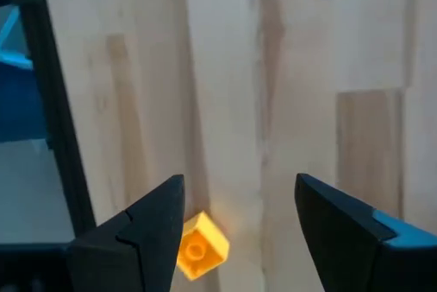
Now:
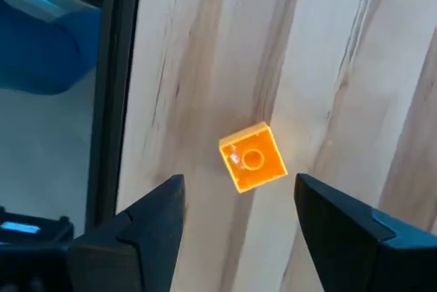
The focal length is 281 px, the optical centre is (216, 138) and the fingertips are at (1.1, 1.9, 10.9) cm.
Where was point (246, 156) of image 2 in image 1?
[190, 249]
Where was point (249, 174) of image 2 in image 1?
[197, 263]
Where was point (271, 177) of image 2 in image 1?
[213, 264]
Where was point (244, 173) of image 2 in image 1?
[193, 262]
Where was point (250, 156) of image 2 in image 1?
[193, 248]
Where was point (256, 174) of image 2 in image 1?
[202, 262]
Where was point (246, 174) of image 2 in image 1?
[195, 263]
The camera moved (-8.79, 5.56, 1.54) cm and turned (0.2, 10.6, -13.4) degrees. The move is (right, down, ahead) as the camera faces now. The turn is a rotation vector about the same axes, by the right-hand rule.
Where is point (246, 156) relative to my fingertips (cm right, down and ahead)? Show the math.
In image 1: (190, 249)
Lens distortion: small
Without the rotation = (190, 249) rotated by (-0.2, -10.6, 13.4) degrees = (110, 239)
Shift in x = 110 - 246 = -136 px
Pixels from centre = 110 - 216 = -106 px
Depth = (focal length × move right - pixels from centre × move ahead) / shift = (281 × (-8.79) - (-106) × 1.54) / (-136) = (-2469.99 - (-163.24)) / (-136) = -2306.75 / (-136) = 17.0 cm
Right of the camera = (x - centre x) × depth / focal length = (246 - 216) × 17.0 / 281 = 1.8 cm
Down from the camera = (y - centre y) × depth / focal length = (156 - 138) × 17.0 / 281 = 1.1 cm
From the fingertips = (right, down, depth) - fingertips = (1.8, 1.1, 17.0) - (1.1, 1.9, 10.9) = (0.7, -0.8, 6.1) cm
Would closing now pinch that exact spot? no
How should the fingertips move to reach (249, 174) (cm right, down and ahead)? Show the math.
In image 1: (197, 263)
Lens distortion: small
Without the rotation = (197, 263) rotated by (-0.2, -10.6, 13.4) degrees = (114, 255)
Shift in x = 114 - 249 = -135 px
Pixels from centre = 114 - 216 = -102 px
Depth = (focal length × move right - pixels from centre × move ahead) / shift = (281 × (-8.79) - (-102) × 1.54) / (-135) = (-2469.99 - (-157.08)) / (-135) = -2312.91 / (-135) = 17.1 cm
Right of the camera = (x - centre x) × depth / focal length = (249 - 216) × 17.1 / 281 = 2.0 cm
Down from the camera = (y - centre y) × depth / focal length = (174 - 138) × 17.1 / 281 = 2.2 cm
From the fingertips = (right, down, depth) - fingertips = (2.0, 2.2, 17.1) - (1.1, 1.9, 10.9) = (0.9, 0.3, 6.2) cm
Would closing now pinch that exact spot? no
